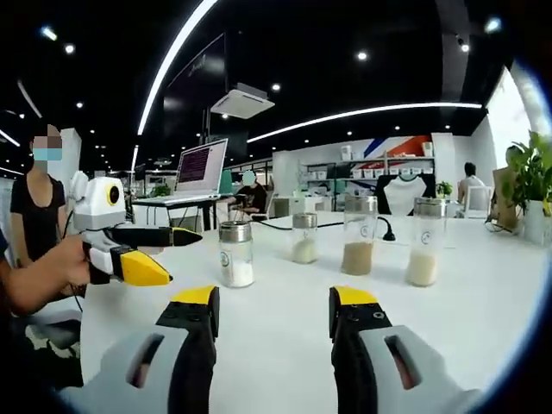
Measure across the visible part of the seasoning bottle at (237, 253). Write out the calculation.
Real span ≈ 4.0 cm
Edge pixels: (220, 255), (251, 253)
Span in pixels = √((251 − 220)² + (255 − 253)²) = 31 px
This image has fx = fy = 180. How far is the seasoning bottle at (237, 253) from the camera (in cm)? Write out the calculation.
Depth = focal length × real span / span in pixels = 180 × 4.0 / 31 = 23.2 cm
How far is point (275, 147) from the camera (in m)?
5.695
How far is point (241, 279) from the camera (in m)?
0.226
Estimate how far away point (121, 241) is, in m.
0.169
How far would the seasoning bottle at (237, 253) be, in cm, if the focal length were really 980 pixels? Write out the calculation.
Depth = focal length × real span / span in pixels = 980 × 4.0 / 31 = 126.5 cm
